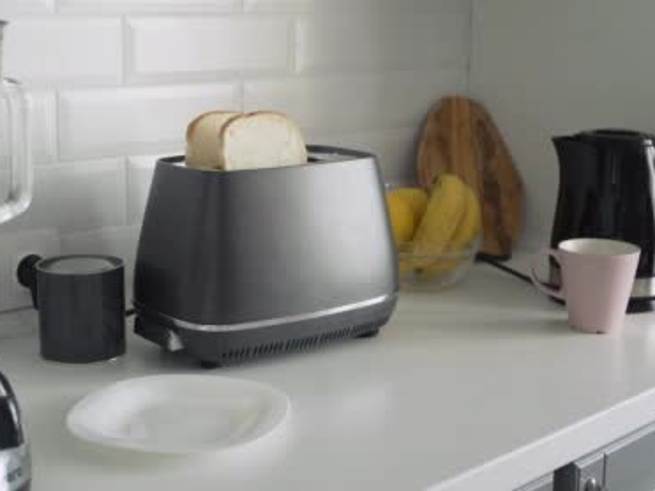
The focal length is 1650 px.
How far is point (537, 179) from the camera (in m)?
2.191
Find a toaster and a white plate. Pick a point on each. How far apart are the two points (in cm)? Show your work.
Toaster: pixel (263, 256), depth ~ 161.8 cm
White plate: pixel (179, 414), depth ~ 151.9 cm
Gap across the image ~ 15.9 cm
Depth gap = 161.8 - 151.9 = 9.9 cm
Straight-line distance = sqrt(gap across the image**2 + depth gap**2) = sqrt(15.9**2 + 9.9**2) = 18.7 cm
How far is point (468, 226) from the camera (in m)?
1.970
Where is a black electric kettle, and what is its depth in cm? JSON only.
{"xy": [632, 203], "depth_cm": 186.2}
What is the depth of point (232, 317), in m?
1.603
